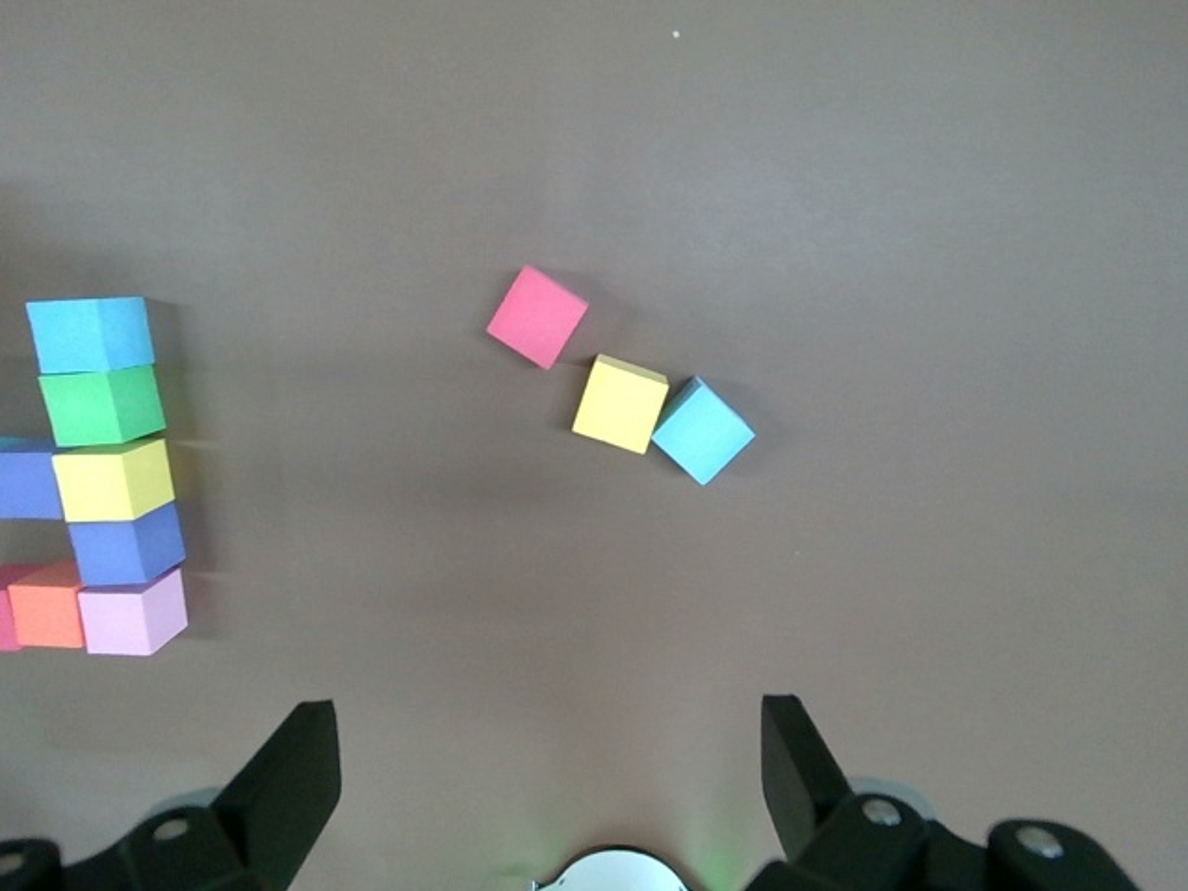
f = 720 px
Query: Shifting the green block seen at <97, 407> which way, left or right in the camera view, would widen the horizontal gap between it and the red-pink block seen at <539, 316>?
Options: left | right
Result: left
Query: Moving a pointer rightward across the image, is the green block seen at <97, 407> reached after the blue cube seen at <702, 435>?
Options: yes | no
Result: no
